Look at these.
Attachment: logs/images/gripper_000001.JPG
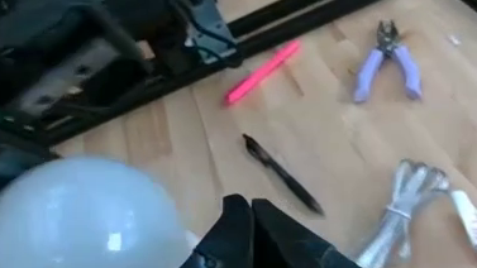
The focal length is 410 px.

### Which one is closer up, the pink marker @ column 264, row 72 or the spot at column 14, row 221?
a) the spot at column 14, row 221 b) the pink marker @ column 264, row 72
a) the spot at column 14, row 221

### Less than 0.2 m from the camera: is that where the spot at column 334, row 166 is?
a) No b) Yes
a) No

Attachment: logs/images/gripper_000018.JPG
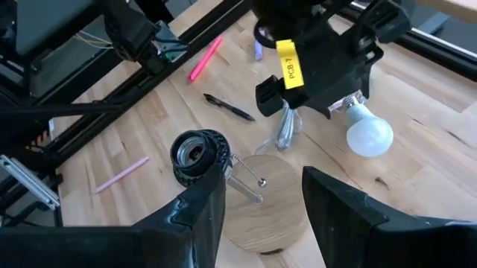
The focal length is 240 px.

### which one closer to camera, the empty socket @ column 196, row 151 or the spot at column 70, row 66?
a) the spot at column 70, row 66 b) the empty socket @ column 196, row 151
b) the empty socket @ column 196, row 151

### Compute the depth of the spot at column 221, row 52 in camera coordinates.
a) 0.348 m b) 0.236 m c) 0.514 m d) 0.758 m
c) 0.514 m

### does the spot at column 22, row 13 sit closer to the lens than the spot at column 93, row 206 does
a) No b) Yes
a) No

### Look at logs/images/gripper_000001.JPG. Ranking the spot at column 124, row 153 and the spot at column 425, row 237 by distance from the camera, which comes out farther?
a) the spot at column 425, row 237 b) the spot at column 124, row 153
b) the spot at column 124, row 153

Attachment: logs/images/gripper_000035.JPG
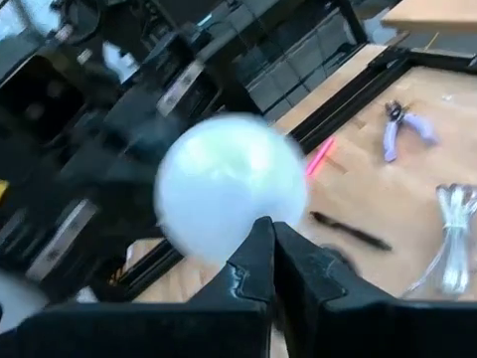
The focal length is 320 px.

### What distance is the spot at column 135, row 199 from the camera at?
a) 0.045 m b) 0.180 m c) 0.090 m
b) 0.180 m

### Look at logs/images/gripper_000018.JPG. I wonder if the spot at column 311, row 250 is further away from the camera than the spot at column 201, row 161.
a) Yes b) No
a) Yes

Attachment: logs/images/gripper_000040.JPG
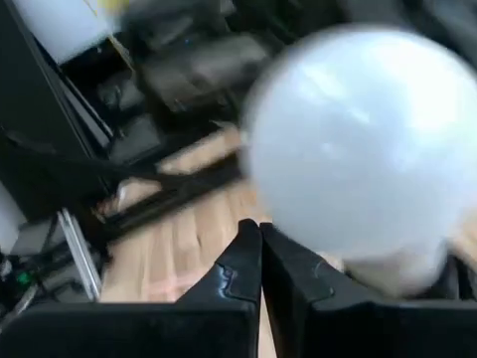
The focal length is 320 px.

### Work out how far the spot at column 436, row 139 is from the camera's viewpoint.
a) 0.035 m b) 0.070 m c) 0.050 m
b) 0.070 m

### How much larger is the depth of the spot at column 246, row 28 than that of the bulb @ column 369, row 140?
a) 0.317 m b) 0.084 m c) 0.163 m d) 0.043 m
d) 0.043 m

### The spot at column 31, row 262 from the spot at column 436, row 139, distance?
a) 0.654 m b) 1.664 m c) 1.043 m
a) 0.654 m

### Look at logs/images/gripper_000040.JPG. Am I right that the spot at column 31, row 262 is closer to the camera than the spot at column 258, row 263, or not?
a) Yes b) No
b) No

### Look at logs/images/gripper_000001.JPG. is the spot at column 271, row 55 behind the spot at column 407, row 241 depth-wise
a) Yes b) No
a) Yes

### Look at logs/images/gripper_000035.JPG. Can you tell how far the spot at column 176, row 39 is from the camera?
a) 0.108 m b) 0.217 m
b) 0.217 m

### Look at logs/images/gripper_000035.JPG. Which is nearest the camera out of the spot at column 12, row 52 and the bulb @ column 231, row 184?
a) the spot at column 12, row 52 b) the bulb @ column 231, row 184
b) the bulb @ column 231, row 184

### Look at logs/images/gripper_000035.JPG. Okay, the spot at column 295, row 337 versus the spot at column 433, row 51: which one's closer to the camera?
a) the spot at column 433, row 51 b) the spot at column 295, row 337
b) the spot at column 295, row 337

